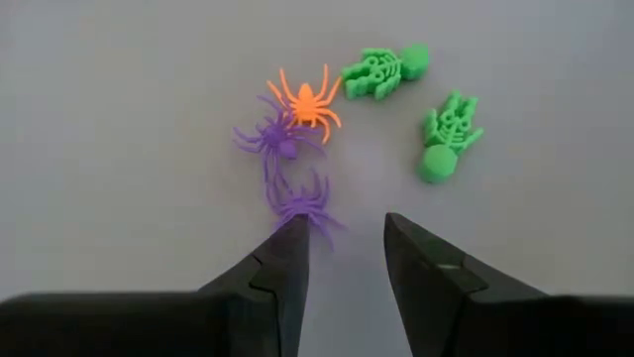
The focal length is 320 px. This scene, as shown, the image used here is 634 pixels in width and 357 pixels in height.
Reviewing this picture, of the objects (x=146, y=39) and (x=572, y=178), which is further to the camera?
(x=146, y=39)

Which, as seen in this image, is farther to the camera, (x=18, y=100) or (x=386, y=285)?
(x=18, y=100)

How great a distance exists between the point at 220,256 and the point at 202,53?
8.7 cm

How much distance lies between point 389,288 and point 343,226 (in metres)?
0.027

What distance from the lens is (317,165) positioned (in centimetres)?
12.5

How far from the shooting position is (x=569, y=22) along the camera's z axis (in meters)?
0.133

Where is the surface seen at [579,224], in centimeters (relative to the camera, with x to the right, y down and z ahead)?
(9.3, 1.7, 11.4)

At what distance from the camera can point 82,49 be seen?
0.474 ft

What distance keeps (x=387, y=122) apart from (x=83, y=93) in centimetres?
13.1

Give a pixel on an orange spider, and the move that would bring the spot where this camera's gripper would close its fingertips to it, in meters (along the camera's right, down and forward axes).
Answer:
(304,102), offset (-0.016, -0.047, 0.019)

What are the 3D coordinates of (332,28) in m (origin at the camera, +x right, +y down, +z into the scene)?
(0.007, -0.064, 0.139)

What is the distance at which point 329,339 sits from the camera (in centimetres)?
11.0

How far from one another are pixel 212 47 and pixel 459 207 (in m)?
0.121

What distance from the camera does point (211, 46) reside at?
141mm

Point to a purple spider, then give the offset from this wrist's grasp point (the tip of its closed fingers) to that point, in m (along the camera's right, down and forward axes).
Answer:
[298,200], offset (-0.017, -0.009, 0.012)

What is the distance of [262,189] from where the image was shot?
0.124 meters

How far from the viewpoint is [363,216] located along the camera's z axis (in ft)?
0.392

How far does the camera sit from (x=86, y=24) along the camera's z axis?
0.147 metres

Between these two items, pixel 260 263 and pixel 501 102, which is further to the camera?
pixel 501 102
